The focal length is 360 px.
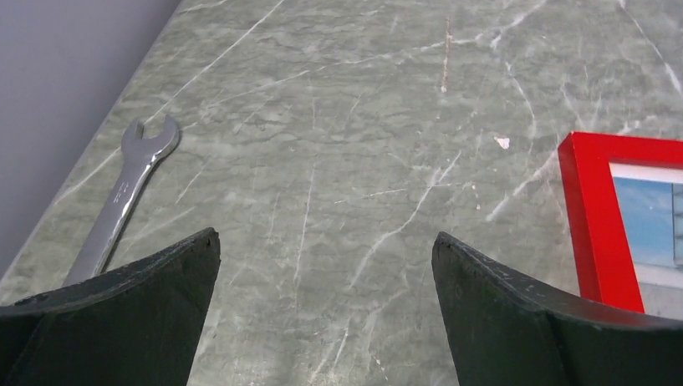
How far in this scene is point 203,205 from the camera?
0.838ft

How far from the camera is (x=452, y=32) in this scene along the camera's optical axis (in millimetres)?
340

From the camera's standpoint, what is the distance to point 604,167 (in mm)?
235

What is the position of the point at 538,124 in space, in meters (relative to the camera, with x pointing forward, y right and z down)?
(0.278, 0.153, -0.053)

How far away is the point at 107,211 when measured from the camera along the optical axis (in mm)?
250

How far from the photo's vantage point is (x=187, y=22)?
1.206ft

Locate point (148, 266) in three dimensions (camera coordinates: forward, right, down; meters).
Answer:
(0.099, -0.054, 0.021)

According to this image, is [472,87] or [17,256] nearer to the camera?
[17,256]

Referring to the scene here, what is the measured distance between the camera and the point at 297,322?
212 mm

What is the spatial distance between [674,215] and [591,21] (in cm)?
21.3

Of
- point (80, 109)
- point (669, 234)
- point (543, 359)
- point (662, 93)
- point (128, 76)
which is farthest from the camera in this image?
point (128, 76)

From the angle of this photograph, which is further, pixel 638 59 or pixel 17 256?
pixel 638 59

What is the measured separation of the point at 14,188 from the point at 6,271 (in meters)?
0.067

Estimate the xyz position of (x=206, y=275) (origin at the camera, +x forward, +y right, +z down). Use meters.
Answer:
(0.133, -0.050, 0.031)

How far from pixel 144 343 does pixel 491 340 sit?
8.9cm

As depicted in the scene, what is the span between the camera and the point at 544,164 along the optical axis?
0.851 feet

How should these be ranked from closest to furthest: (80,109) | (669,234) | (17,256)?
(669,234) < (17,256) < (80,109)

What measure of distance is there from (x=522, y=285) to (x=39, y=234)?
1.002 feet

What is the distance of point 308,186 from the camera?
0.259m

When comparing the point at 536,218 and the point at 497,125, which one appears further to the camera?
the point at 497,125

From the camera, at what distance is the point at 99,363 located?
0.244ft

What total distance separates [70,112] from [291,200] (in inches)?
8.64

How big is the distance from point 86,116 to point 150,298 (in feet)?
1.010
